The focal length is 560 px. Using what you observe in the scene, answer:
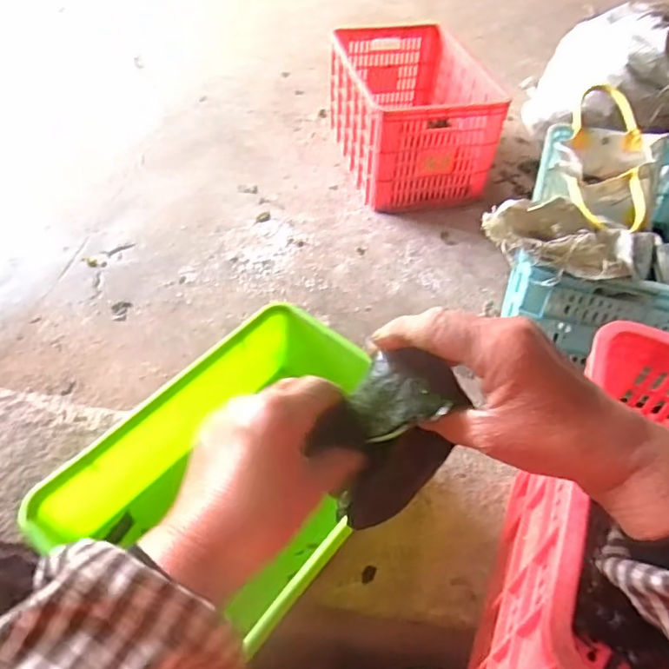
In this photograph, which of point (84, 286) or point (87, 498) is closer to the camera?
point (87, 498)

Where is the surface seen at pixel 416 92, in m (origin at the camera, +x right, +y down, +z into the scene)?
(0.288, -0.849, 1.954)

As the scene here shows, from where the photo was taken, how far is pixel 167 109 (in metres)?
2.01

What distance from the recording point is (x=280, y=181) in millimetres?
1703

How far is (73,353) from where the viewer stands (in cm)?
121.1

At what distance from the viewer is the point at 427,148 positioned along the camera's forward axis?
1.50 meters

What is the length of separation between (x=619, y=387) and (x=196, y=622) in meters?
0.54

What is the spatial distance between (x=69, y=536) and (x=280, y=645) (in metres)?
0.37

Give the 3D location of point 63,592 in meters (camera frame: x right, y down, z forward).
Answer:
(-0.105, 0.100, 0.216)

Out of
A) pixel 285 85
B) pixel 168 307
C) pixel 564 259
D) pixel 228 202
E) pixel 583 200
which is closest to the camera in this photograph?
pixel 564 259

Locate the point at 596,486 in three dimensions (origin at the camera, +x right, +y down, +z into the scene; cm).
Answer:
(12.1, 7.1, 25.8)

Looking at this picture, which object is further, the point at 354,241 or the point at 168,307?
the point at 354,241

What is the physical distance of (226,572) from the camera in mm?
255

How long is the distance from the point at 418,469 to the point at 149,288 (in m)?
1.15

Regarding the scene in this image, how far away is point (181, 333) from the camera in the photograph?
49.80 inches

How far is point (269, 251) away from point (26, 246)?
25.07 inches

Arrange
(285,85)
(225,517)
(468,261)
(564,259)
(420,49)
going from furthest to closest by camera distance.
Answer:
(285,85)
(420,49)
(468,261)
(564,259)
(225,517)

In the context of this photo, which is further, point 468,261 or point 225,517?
point 468,261

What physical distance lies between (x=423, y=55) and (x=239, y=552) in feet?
6.26

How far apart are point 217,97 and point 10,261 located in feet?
3.38

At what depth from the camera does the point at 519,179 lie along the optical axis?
176.6 cm

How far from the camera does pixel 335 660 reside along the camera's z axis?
80.3 cm

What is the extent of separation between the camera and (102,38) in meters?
2.33
